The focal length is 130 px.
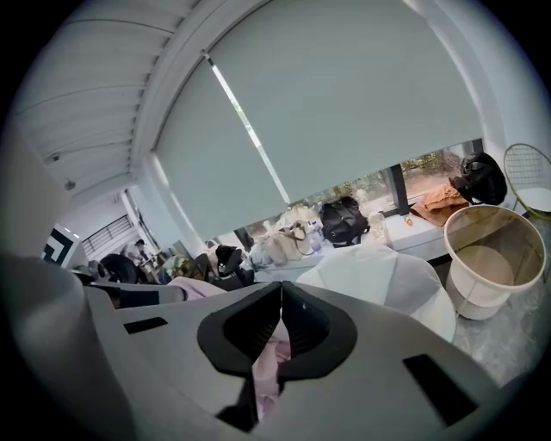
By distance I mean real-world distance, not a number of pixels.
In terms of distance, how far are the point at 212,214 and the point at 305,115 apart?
4.762 ft

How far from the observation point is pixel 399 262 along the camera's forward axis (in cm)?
52.1

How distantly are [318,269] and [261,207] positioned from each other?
723mm

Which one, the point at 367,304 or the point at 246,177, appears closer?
the point at 367,304

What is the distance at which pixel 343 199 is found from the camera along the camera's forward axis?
3.224ft

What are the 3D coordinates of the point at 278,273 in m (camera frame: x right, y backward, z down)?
(-0.039, -1.265, 0.541)

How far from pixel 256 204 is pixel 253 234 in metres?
0.63

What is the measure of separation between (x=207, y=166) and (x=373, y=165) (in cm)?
146.3

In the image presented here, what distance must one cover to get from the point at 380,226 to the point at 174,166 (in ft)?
7.81

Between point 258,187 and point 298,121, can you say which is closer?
point 298,121

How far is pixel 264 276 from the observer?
1.39 metres

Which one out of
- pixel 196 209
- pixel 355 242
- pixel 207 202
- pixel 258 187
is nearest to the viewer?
pixel 355 242

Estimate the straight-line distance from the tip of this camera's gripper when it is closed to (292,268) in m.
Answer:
1.10

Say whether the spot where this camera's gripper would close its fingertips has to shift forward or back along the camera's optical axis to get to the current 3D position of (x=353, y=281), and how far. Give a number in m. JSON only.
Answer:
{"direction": "forward", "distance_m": 0.543}

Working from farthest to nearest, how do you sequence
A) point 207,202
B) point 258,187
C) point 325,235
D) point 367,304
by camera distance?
point 207,202, point 258,187, point 325,235, point 367,304

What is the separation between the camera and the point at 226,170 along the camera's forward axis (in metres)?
1.13

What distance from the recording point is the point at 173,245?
220.2 centimetres

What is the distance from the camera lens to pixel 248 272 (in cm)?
105.9

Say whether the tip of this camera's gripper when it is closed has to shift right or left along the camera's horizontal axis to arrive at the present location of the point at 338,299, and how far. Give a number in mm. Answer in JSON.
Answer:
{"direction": "right", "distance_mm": 44}

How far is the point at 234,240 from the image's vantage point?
198.9 cm

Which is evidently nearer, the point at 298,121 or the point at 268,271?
the point at 298,121

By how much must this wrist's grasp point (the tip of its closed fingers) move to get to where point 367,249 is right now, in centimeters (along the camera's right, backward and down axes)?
(50.0, -56.5, 11.7)

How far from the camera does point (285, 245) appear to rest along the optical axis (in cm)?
103.0

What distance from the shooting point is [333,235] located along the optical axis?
924 mm

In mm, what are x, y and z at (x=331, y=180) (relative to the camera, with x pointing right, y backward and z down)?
(343, -851, -276)

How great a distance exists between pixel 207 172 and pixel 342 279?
1.53 meters

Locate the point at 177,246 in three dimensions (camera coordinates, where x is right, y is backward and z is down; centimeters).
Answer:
(-203.9, -211.3, 51.8)
